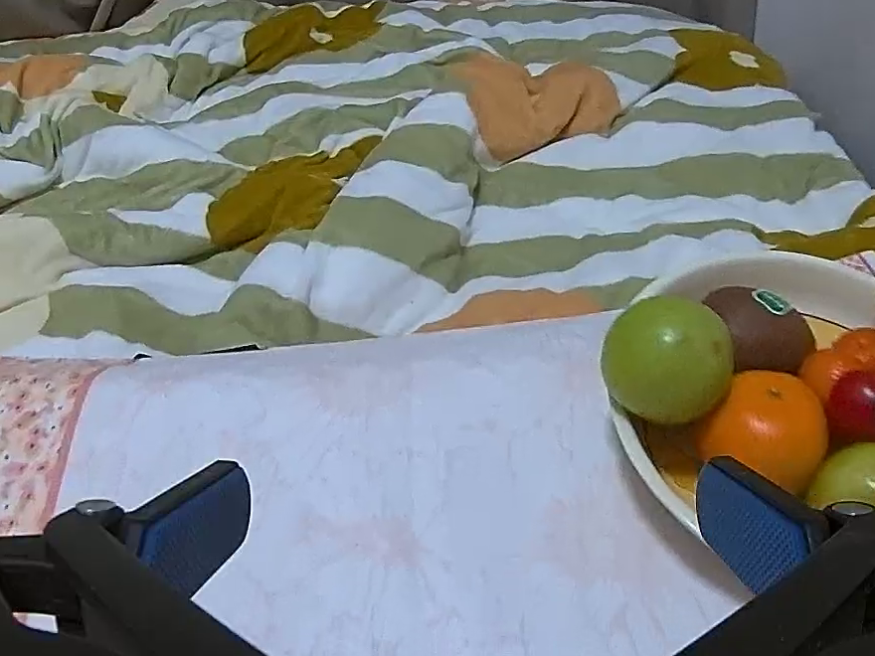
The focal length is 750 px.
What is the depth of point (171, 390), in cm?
34.8
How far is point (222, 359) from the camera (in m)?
0.378
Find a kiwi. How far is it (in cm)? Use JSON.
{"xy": [763, 322], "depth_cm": 32.2}
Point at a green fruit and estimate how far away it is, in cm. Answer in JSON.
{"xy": [669, 350], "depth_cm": 27.6}
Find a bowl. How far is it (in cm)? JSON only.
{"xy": [834, 295], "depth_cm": 37.0}
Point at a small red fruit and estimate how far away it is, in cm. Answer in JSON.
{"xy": [851, 404], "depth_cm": 27.4}
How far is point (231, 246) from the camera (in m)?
0.725
